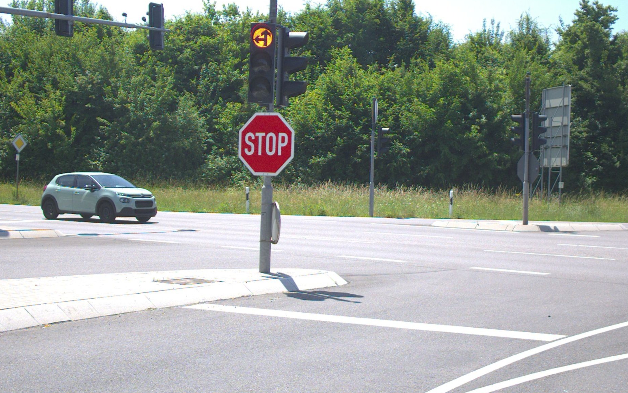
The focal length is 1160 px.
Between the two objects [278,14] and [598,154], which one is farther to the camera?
[278,14]

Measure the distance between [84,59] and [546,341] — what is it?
5606 centimetres

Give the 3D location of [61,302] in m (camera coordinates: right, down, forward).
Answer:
(-2.69, 1.12, 12.34)

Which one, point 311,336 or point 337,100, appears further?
point 337,100

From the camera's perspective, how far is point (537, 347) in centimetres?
1100

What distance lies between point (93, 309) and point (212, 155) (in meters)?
50.7

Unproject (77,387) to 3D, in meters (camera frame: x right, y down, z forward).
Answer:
(-1.71, 1.37, 8.39)

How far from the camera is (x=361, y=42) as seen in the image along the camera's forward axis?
67965 millimetres

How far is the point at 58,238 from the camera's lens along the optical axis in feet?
86.8

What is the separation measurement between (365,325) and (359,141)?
154ft

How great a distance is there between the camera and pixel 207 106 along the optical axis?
61981 mm

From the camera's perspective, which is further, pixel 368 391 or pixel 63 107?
pixel 63 107

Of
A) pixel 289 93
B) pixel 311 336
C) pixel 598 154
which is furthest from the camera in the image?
pixel 289 93

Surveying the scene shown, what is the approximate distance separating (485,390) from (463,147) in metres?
52.1

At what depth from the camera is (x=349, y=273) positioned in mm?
19030

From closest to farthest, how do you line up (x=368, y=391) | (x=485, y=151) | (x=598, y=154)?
1. (x=368, y=391)
2. (x=485, y=151)
3. (x=598, y=154)

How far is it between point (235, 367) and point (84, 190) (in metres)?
27.0

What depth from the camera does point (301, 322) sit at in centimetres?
1254

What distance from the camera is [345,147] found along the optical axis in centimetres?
5877

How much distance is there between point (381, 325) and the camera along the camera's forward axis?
12357 millimetres

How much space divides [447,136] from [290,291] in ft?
150

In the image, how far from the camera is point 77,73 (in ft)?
211

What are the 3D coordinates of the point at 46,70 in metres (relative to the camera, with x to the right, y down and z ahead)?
(-14.98, -7.04, 65.19)
